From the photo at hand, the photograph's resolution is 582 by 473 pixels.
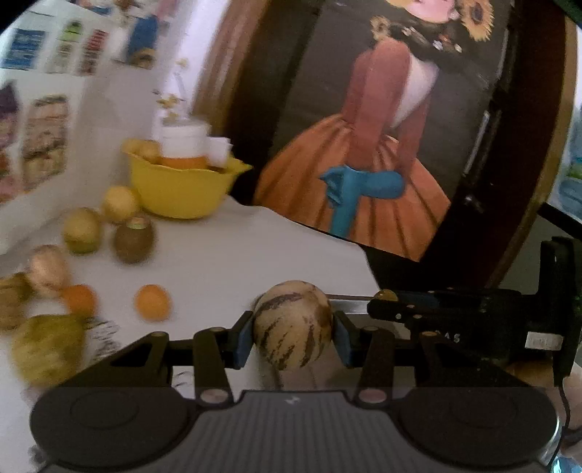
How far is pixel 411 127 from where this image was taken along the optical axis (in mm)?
671

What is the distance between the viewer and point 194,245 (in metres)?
0.363

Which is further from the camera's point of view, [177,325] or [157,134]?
[157,134]

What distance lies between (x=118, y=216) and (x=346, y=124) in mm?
609

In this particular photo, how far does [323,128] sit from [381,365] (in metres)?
0.714

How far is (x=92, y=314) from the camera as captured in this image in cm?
19.2

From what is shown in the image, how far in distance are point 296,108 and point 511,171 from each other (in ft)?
2.290

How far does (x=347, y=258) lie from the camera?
19.55 inches

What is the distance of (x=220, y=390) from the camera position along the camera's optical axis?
0.062 meters

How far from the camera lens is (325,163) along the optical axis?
2.388 feet

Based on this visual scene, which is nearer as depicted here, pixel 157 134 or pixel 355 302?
pixel 355 302

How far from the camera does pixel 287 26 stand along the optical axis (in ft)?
1.765

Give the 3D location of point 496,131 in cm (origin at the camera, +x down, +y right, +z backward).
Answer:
(-41.0, 68.6, -65.3)

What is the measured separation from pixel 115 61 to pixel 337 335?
42.1cm

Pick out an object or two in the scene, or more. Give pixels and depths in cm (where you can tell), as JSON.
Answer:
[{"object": "pear", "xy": [47, 349]}, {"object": "kiwi", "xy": [134, 238], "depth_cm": 26.5}, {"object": "large framed painting", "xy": [382, 127], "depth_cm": 67.5}, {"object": "orange-and-white jar", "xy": [184, 146], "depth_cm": 35.6}, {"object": "yellow bowl", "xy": [182, 193], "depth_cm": 35.9}]

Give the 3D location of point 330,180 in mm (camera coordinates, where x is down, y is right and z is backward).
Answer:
(-206, 104, -750)

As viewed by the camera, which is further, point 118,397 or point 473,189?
point 473,189

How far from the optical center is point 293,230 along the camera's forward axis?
52.5cm
